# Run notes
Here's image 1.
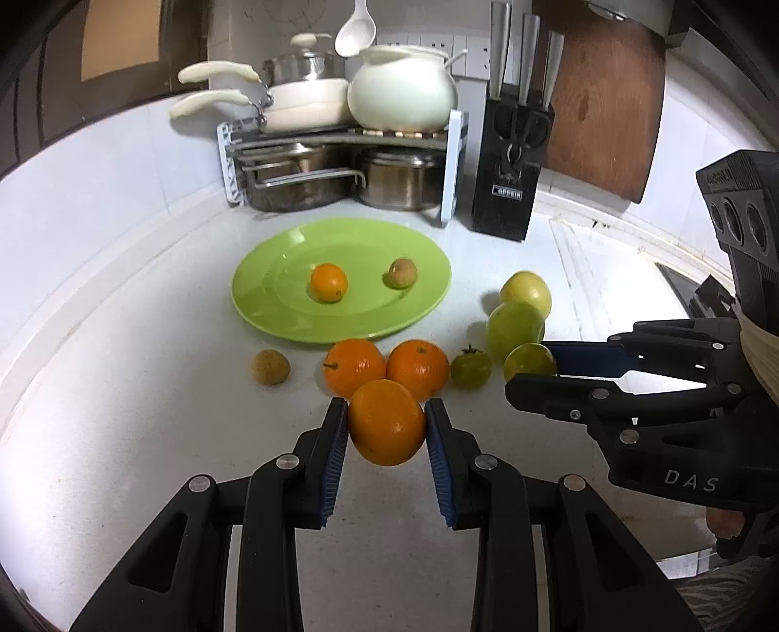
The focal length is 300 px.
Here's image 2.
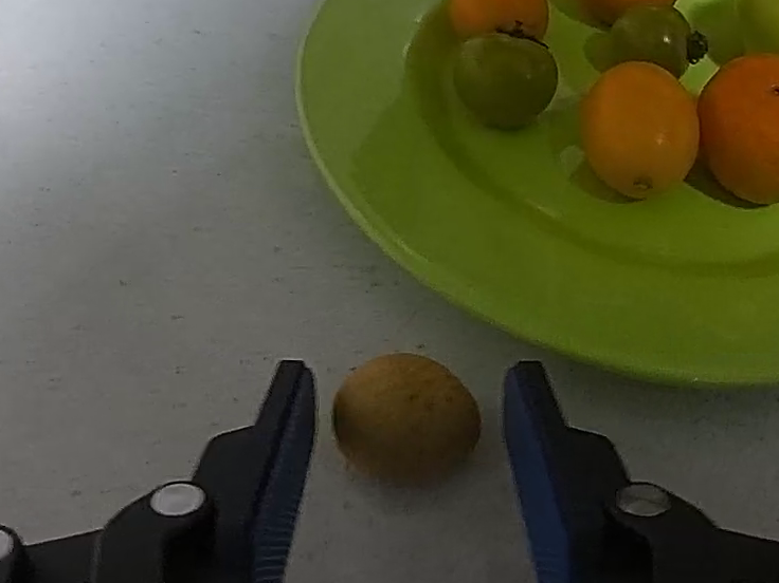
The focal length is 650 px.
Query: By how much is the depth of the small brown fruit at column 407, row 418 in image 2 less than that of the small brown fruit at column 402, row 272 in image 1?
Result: 6in
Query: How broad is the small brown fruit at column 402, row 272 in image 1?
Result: approximately 1in
